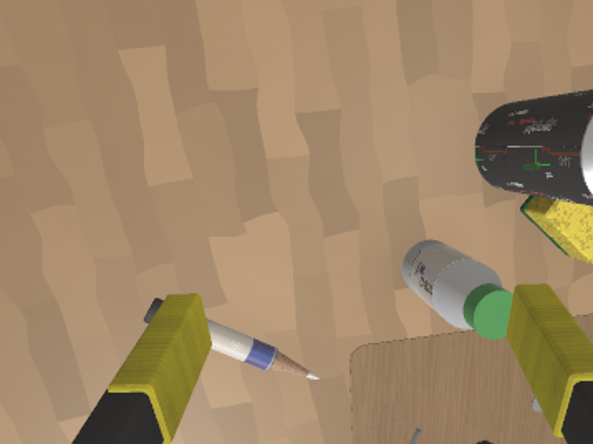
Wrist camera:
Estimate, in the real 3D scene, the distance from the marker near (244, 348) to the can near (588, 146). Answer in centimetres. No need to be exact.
25
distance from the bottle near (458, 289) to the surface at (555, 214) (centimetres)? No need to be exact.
11
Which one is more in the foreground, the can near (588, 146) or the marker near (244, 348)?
can
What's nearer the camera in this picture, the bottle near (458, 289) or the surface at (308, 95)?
bottle near (458, 289)
